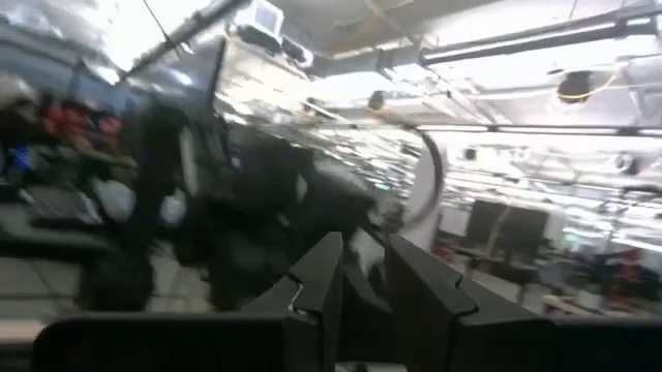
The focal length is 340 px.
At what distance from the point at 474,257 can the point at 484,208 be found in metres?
0.502

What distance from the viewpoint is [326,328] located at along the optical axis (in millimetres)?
65

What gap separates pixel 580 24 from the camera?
259.2 cm

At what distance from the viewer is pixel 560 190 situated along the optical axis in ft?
11.792

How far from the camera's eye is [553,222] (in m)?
3.041

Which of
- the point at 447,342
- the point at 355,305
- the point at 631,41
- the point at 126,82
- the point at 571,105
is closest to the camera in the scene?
the point at 447,342

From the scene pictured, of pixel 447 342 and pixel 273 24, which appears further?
pixel 273 24

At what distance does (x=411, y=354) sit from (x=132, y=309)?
54.9 centimetres

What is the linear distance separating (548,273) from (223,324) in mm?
3438

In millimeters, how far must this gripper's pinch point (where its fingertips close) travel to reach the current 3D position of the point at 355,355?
108

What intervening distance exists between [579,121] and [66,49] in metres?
5.406

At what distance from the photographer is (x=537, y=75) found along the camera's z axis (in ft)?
10.501

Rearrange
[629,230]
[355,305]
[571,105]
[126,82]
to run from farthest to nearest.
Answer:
[126,82] → [571,105] → [629,230] → [355,305]

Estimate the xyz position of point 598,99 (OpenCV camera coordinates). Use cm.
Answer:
(248.4, -82.2, 310.4)

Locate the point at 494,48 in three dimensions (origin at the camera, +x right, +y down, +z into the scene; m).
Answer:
(1.490, -1.282, 3.057)

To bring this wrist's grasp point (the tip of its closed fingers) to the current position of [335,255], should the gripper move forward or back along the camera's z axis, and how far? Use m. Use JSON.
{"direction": "back", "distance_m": 0.024}

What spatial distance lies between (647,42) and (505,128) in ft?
5.348

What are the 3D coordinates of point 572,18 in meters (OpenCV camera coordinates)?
(1.884, -1.332, 2.607)

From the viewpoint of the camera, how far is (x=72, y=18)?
11.470 ft

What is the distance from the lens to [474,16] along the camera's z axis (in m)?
2.941

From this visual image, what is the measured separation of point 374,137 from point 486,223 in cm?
176.3

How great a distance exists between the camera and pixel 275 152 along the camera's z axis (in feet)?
0.916

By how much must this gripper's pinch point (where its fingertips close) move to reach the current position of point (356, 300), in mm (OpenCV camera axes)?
(3, 46, 84)

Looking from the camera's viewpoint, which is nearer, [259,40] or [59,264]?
[59,264]

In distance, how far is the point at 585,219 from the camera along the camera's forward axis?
322.1 centimetres

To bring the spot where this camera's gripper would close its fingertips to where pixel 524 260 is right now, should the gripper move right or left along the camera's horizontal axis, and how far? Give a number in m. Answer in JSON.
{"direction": "right", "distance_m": 1.691}

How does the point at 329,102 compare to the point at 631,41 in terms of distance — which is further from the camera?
the point at 329,102
